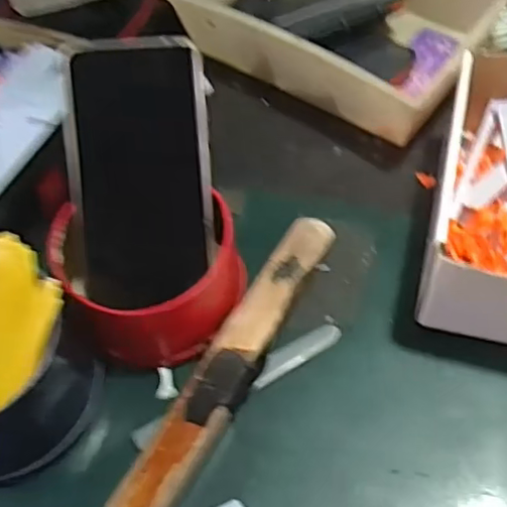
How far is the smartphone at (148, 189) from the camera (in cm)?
36.1
